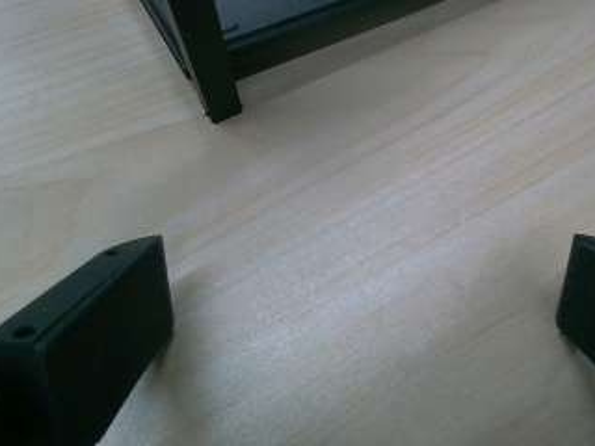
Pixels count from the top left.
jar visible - No
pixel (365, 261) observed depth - 0.138 m
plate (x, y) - Can't see any plate
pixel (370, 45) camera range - 0.188 m
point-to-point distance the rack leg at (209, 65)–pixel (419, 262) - 0.104 m
